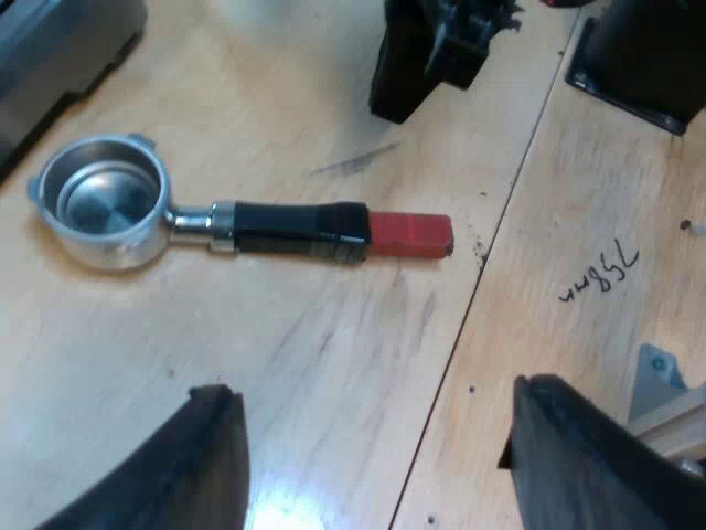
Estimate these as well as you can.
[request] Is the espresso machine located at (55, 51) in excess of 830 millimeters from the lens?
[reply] no
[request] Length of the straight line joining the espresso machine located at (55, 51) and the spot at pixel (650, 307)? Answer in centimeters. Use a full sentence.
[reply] From the espresso machine located at (55, 51) to the spot at pixel (650, 307) it is 35.4 centimeters.
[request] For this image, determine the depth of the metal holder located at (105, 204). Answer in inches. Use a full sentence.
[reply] The distance from the camera to the metal holder located at (105, 204) is 13.2 inches.
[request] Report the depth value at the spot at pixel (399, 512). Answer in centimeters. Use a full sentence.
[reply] The spot at pixel (399, 512) has a depth from the camera of 31.3 centimeters.
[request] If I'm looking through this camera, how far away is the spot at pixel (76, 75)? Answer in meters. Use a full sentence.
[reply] From the viewpoint of this photo, the spot at pixel (76, 75) is 0.359 meters away.
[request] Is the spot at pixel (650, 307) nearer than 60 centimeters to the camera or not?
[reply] yes
